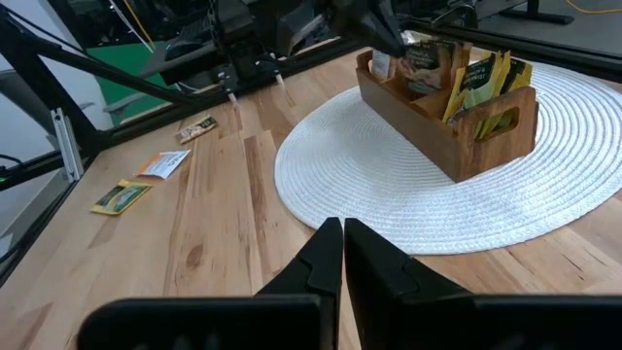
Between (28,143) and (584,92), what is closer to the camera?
(584,92)

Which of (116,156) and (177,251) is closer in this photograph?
(177,251)

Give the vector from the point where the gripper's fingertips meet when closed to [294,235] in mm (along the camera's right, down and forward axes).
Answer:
(-30, 36, 185)

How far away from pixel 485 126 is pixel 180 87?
88.5 centimetres

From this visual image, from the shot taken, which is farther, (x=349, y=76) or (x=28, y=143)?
(x=28, y=143)

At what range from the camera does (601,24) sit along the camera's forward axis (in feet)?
6.927

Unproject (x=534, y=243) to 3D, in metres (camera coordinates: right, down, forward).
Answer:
(0.150, 0.046, 0.217)

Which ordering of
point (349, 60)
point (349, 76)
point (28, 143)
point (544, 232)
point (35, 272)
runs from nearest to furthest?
1. point (544, 232)
2. point (35, 272)
3. point (349, 76)
4. point (349, 60)
5. point (28, 143)

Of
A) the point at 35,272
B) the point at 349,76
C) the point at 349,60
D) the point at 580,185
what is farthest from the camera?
the point at 349,60

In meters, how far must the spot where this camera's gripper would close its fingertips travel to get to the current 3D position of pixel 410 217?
0.174

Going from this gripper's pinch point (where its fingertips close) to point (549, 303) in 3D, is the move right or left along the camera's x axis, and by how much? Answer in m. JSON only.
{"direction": "right", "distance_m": 0.016}

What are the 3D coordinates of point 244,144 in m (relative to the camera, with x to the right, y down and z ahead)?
(-0.107, -0.049, 0.479)

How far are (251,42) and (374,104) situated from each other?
33.8cm

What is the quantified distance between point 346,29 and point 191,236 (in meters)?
0.275

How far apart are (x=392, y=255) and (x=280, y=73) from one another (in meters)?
0.645

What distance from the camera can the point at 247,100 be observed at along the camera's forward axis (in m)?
0.639

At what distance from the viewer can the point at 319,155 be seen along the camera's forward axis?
0.390 meters

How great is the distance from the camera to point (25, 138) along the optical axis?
203.7 cm

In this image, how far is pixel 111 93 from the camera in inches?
88.11

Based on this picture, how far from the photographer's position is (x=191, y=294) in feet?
0.905

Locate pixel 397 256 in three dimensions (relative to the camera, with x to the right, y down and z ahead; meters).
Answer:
(0.020, 0.019, 0.076)

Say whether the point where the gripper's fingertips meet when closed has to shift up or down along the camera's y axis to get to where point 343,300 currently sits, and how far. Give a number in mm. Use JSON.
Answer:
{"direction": "down", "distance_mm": 70}

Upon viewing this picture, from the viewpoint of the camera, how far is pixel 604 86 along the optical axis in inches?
12.88

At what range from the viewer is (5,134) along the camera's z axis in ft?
6.330

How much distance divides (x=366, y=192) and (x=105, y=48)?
3.154 m

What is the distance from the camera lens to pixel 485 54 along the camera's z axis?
0.478 m

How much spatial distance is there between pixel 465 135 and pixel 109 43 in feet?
11.868
